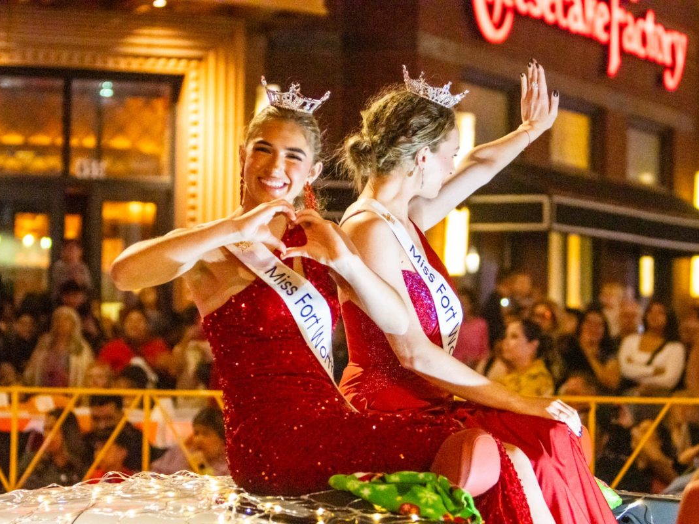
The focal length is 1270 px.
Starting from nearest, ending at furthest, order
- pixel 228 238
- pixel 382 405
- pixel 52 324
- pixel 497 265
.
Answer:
1. pixel 228 238
2. pixel 382 405
3. pixel 52 324
4. pixel 497 265

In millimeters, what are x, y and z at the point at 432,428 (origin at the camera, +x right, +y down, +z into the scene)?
(201, 404, 3085)

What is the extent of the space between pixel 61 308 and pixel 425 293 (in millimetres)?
4232

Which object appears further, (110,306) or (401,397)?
(110,306)

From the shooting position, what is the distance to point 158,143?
10.8 m

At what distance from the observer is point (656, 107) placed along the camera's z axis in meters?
16.2

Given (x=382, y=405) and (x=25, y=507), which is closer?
(x=25, y=507)

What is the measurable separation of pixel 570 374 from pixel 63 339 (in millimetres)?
2876

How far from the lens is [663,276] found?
16.7 meters

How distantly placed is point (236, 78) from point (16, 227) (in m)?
2.24

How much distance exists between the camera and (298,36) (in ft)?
38.4

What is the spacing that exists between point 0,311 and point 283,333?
17.6ft

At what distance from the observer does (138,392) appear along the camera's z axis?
5.97 metres

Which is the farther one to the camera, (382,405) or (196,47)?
(196,47)

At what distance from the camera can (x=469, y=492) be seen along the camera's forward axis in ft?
9.54

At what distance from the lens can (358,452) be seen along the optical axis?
120 inches

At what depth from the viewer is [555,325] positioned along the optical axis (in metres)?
7.24

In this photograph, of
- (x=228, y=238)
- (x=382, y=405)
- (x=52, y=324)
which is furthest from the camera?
(x=52, y=324)

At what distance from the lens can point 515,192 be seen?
11.3m

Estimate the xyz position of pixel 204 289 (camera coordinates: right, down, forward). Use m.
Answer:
(-0.37, 0.07, 3.25)

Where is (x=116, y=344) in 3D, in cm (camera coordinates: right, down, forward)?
(-132, 46, 715)

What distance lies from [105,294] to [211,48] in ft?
7.44

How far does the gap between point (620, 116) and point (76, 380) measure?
9855mm
